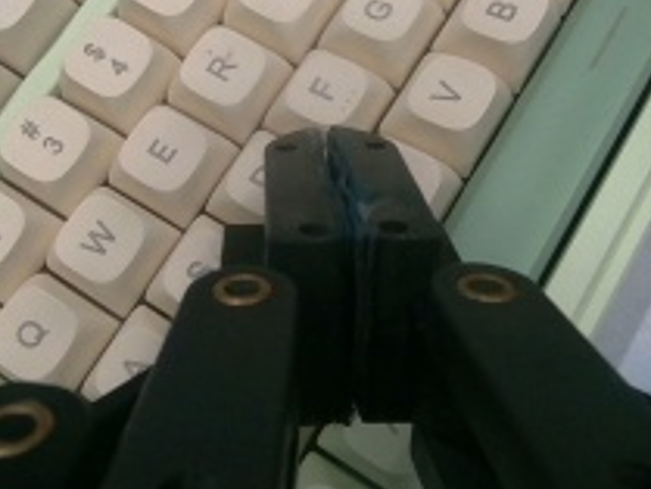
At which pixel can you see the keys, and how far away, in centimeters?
(222, 70), 15.0 centimeters

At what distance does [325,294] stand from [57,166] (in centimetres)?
8.1

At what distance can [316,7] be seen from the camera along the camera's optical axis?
15.6 centimetres

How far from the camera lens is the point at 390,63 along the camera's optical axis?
152 mm

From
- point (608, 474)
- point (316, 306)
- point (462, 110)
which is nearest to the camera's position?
point (608, 474)

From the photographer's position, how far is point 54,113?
0.148m

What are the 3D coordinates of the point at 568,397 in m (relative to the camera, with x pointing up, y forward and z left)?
(-0.014, 0.065, -0.023)

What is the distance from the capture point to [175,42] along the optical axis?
0.158m

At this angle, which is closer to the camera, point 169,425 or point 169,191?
point 169,425

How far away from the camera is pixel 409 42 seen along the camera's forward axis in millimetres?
151

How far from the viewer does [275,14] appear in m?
0.153

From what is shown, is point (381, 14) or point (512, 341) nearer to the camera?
point (512, 341)

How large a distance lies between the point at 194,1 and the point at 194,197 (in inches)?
1.91

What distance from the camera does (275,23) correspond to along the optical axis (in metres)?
0.153

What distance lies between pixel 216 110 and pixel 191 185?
0.019 m

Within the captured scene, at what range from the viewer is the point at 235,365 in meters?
0.067

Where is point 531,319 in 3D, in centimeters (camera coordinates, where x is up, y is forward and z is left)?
(-0.8, 7.7, -2.3)
